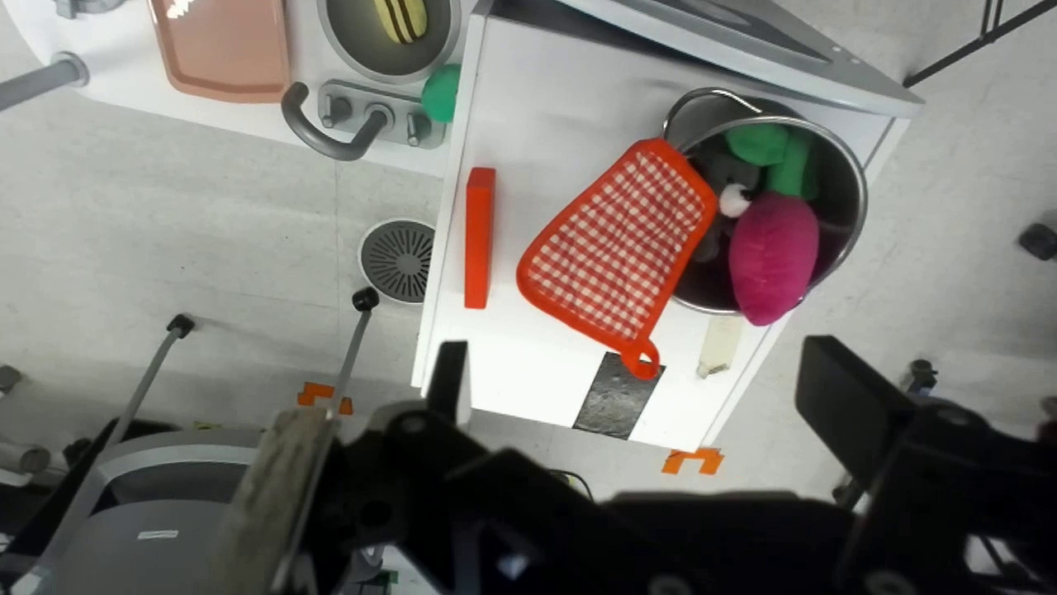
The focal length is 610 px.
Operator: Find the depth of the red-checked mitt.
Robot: 33.1 centimeters.
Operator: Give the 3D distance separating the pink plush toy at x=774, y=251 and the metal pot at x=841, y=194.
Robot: 5.4 centimeters.
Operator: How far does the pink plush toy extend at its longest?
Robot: 7.4 centimeters.
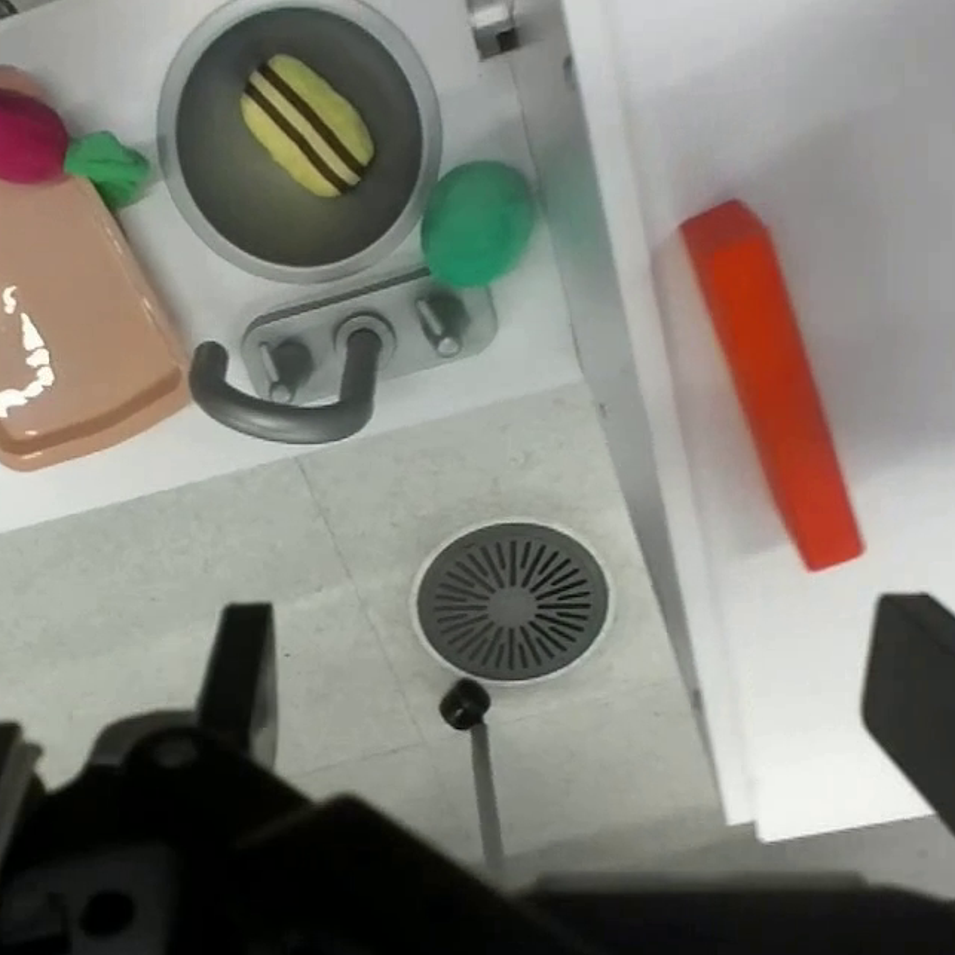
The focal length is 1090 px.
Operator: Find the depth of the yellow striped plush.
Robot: 63.4 centimeters.
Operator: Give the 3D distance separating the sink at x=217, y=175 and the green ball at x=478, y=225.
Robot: 16.6 centimeters.
